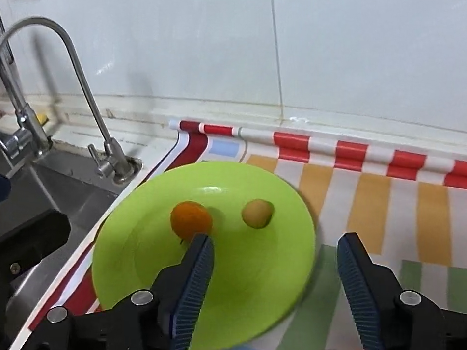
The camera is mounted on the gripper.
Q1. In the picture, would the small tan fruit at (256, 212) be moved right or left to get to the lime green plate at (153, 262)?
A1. left

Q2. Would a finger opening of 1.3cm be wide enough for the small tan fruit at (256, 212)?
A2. no

